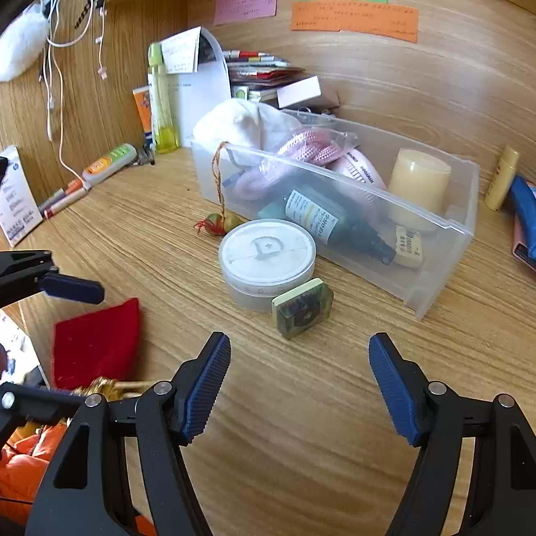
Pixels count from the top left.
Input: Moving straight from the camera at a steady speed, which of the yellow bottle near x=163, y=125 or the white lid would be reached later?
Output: the yellow bottle
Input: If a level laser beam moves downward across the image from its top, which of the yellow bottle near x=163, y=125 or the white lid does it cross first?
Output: the yellow bottle
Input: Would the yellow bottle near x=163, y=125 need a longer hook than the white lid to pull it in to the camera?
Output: yes
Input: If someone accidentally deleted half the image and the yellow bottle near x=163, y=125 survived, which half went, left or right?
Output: right
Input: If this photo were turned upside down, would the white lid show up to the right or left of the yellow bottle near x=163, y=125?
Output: left
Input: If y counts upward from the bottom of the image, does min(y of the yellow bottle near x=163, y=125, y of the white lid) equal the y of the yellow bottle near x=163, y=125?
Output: no
